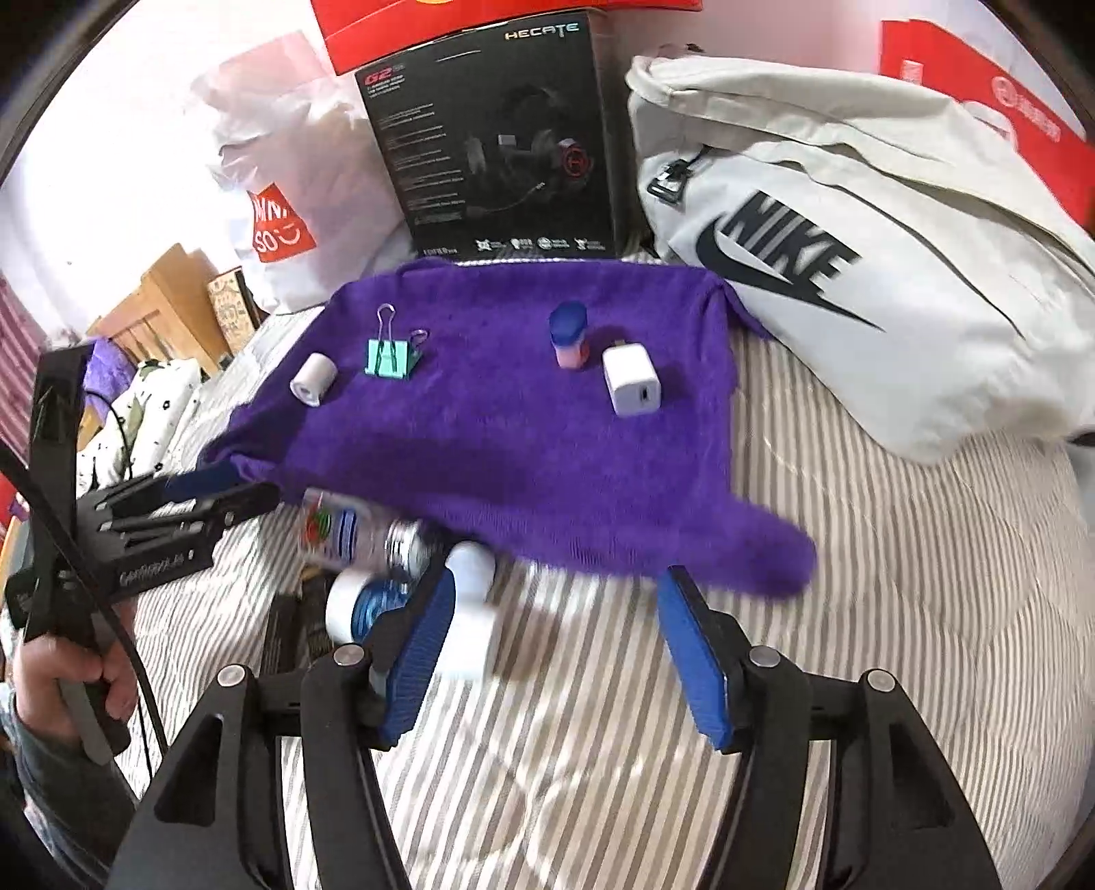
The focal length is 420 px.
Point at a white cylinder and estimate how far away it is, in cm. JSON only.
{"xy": [317, 375], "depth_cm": 28.1}
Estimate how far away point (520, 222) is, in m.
0.333
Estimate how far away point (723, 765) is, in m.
0.134
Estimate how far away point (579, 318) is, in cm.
24.3
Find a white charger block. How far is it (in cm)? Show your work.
Position in the image: (633, 381)
Edge pixels: (623, 344), (641, 414)
Size in the image = sqrt((641 - 623)^2 + (414 - 344)^2) = 72 px
Real size: about 4.1 cm
Depth = focal length * real size / size in the image = 420 * 4.1 / 72 = 23.9 cm
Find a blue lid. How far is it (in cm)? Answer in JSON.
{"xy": [568, 322], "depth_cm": 24.1}
